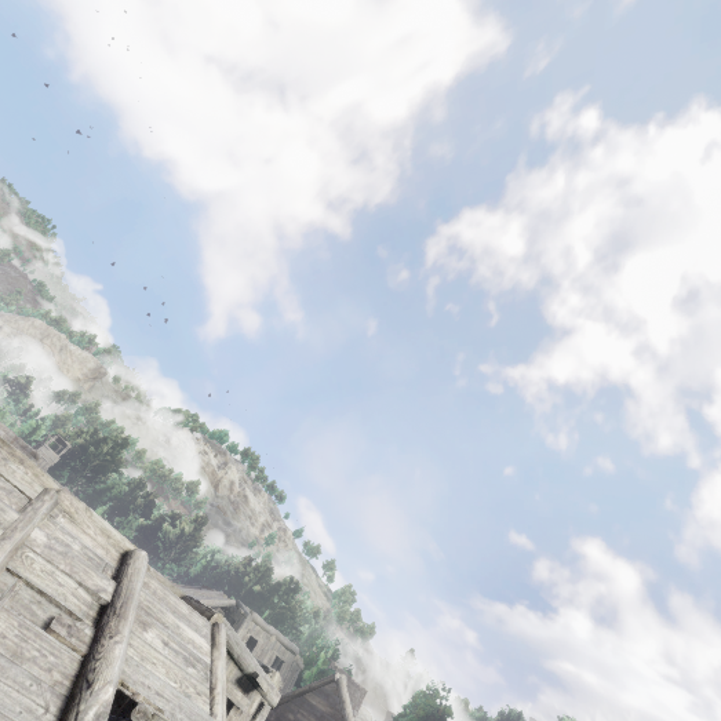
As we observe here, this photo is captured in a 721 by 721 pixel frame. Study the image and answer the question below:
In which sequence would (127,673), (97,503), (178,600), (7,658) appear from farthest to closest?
(97,503)
(178,600)
(127,673)
(7,658)

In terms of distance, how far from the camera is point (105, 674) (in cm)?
554

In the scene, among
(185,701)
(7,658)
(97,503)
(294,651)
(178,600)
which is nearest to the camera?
(7,658)

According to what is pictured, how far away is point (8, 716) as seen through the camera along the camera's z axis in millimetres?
4455

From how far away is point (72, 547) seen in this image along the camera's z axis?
747cm

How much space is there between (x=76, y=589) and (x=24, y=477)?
2.56 m

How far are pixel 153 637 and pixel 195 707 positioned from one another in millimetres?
1369

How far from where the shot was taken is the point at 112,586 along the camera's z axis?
7.35m

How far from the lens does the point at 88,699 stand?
509cm

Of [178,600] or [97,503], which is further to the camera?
[97,503]

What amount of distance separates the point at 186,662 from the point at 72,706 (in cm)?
295

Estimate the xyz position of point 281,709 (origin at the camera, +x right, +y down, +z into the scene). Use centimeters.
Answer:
(-357, 1558, 1847)

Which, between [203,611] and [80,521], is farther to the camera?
[203,611]

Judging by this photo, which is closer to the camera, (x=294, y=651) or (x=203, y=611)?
(x=203, y=611)

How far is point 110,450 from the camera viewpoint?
7387 cm

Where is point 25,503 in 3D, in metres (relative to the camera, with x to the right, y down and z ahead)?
(-6.01, 2.60, 7.36)

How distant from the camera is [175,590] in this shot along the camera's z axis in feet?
36.4

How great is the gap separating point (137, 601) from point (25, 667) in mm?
2323

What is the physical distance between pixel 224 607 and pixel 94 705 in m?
27.3

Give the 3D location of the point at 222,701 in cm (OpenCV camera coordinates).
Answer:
(-253, 621, 748)

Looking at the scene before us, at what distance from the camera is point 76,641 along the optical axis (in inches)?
232

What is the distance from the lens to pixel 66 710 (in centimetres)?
496

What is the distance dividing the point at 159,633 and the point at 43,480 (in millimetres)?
3683
